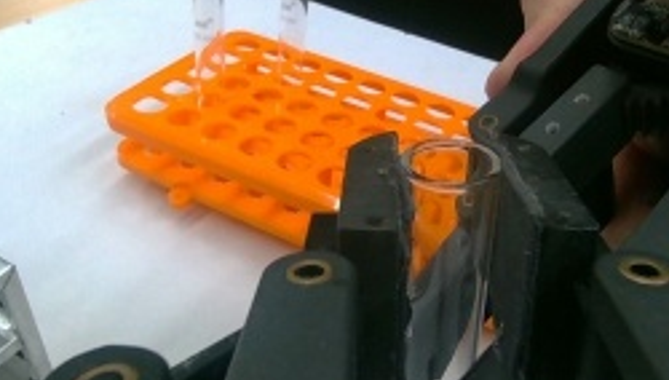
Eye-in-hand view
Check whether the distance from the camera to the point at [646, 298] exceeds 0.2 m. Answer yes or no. No.
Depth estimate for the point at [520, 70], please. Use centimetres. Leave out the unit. 13.6
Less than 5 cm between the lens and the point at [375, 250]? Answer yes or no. No.
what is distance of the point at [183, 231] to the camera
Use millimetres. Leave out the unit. 314
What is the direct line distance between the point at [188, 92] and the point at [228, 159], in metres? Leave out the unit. 0.067
